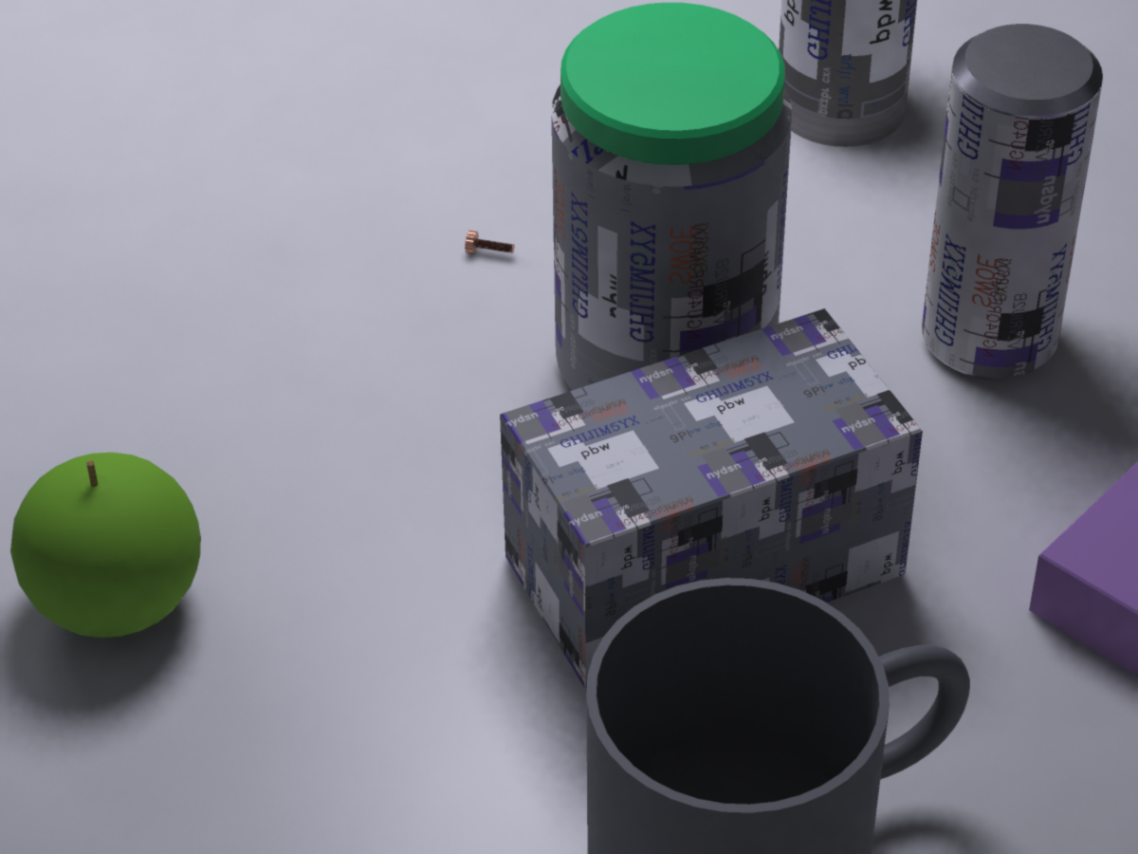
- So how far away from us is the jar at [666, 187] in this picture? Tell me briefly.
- Around 0.882 m.
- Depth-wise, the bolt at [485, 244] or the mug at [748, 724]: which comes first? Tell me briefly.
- The mug is closer.
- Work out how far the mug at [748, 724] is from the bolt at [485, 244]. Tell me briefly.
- About 0.270 m.
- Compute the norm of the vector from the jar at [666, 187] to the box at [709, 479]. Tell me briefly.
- My estimate is 0.106 m.
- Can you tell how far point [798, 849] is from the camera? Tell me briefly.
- That's 0.761 m.
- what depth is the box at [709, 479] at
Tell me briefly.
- Roughly 0.849 m from the viewpoint.
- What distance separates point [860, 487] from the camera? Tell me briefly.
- Maybe 0.871 m.
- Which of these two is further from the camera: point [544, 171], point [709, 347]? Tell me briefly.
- Point [544, 171] is the more distant one.
